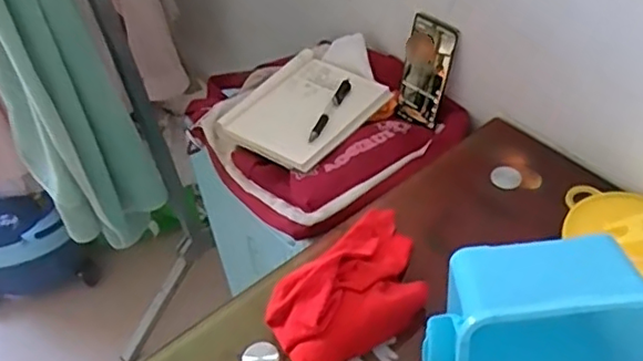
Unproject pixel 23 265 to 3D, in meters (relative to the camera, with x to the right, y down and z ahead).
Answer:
(-0.657, 0.187, 1.420)

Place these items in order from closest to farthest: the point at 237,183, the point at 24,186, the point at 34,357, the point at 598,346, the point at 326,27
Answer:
the point at 598,346 < the point at 237,183 < the point at 326,27 < the point at 24,186 < the point at 34,357

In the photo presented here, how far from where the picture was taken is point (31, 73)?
2.909 ft

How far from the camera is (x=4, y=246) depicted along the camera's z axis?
4.516 feet

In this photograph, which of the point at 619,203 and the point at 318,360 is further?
the point at 619,203

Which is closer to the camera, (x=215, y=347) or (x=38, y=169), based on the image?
(x=215, y=347)

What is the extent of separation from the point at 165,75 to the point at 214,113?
0.406 metres

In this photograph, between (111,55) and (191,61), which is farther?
(191,61)

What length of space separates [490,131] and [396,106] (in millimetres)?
157

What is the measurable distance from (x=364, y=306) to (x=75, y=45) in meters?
0.603

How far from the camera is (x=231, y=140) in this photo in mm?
863

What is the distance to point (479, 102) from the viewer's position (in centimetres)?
82.9

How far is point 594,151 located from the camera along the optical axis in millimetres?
730

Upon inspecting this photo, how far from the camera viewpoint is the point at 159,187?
3.667ft

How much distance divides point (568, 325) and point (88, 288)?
129.8cm

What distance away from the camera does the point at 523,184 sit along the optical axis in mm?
741

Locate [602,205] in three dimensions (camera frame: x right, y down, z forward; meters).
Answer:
(0.299, 0.027, 0.683)

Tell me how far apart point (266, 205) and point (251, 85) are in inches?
8.70

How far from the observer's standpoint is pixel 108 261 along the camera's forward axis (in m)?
1.536

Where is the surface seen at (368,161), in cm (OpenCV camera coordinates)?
(5.9, -2.4, 80.6)

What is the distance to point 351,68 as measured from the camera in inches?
36.24

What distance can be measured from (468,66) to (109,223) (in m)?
0.649

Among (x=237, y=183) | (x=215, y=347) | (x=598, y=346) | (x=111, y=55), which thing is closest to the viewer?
(x=598, y=346)
